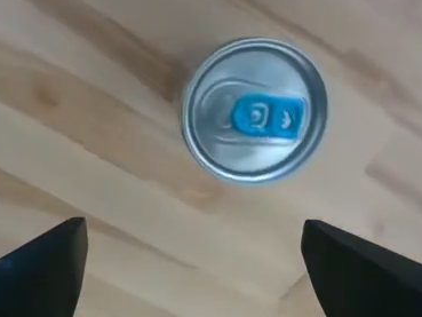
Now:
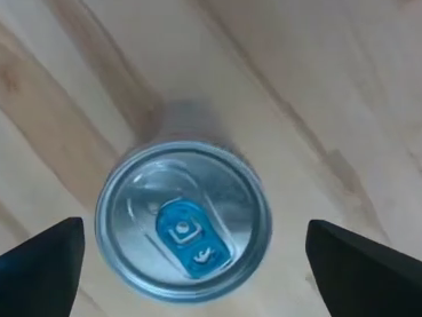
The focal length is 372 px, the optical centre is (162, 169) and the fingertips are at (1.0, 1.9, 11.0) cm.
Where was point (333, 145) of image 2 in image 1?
[347, 45]
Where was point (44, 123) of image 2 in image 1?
[90, 123]
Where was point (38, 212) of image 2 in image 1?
[116, 206]
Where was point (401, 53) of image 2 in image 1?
out of view
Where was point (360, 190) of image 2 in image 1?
[384, 74]
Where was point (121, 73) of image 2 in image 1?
[138, 52]
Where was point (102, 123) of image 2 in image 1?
[138, 102]
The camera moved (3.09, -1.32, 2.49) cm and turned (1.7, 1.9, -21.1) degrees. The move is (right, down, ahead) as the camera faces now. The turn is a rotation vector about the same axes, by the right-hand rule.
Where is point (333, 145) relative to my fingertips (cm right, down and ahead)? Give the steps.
Same point in image 1: (347, 45)
Lens distortion: small
Corrected for the turn = (347, 45) rotated by (-1.7, -1.9, 21.1) degrees = (360, 130)
Parallax in x = 360 − 333 = 27 px
Pixels from centre = 360 − 162 = 198 px
Depth = (focal length × move right − pixels from centre × move ahead) / parallax = (372 × 3.09 − 198 × 2.49) / 27 = (1149.48 − 493.02) / 27 = 656.46 / 27 = 24.3 cm
Right of the camera = (x − centre x) × depth / focal length = (333 − 162) × 24.3 / 372 = 11.2 cm
Down from the camera = (y − centre y) × depth / focal length = (145 − 169) × 24.3 / 372 = -1.6 cm
Offset = (right, down, depth) − fingertips = (11.2, -1.6, 24.3) − (1.0, 1.9, 11.0) = (10.2, -3.5, 13.3) cm
Would the fingertips close on that exact spot? no
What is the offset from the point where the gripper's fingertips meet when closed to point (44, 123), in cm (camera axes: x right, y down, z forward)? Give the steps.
Same point in image 1: (90, 123)
Lens distortion: small
Corrected for the turn = (90, 123) rotated by (-1.7, -1.9, 21.1) degrees = (97, 109)
Parallax in x = 97 − 44 = 53 px
Pixels from centre = 97 − 162 = -65 px
Depth = (focal length × move right − pixels from centre × move ahead) / parallax = (372 × 3.09 − (-65) × 2.49) / 53 = (1149.48 − (-161.85)) / 53 = 1311.33 / 53 = 24.7 cm
Right of the camera = (x − centre x) × depth / focal length = (44 − 162) × 24.7 / 372 = -7.8 cm
Down from the camera = (y − centre y) × depth / focal length = (123 − 169) × 24.7 / 372 = -3.1 cm
Offset = (right, down, depth) − fingertips = (-7.8, -3.1, 24.7) − (1.0, 1.9, 11.0) = (-8.8, -5.0, 13.7) cm
Would the fingertips close on that exact spot? no
